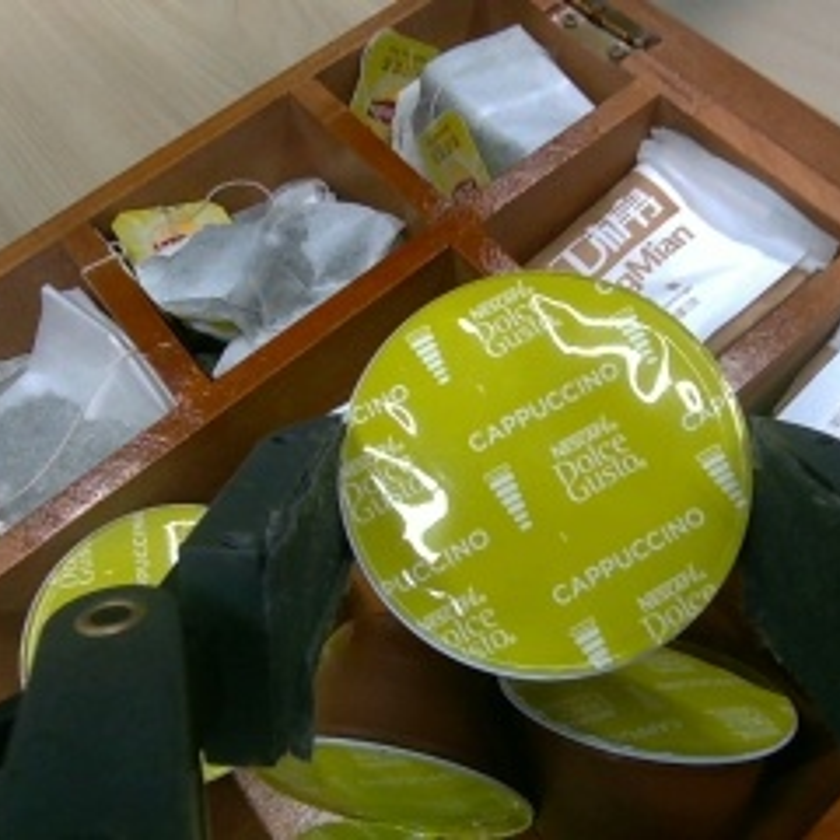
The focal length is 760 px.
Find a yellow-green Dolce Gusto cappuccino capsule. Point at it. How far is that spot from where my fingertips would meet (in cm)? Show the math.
Where the fingertips would meet: pixel (534, 478), depth ≈ 11.2 cm
Yellow-green Dolce Gusto cappuccino capsule: pixel (544, 449), depth ≈ 8.4 cm
Ahead = object depth − fingertip depth = 8.4 − 11.2 = -2.8 cm
Right of the fingertips ≈ -0.1 cm
Down from the fingertips ≈ -0.5 cm
Straight-line distance = √(ahead² + right² + down²) = √((-2.8)² + (-0.1)² + (-0.5)²) = 2.8 cm
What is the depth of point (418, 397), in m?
0.086
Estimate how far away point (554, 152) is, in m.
0.169
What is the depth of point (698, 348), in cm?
8.5
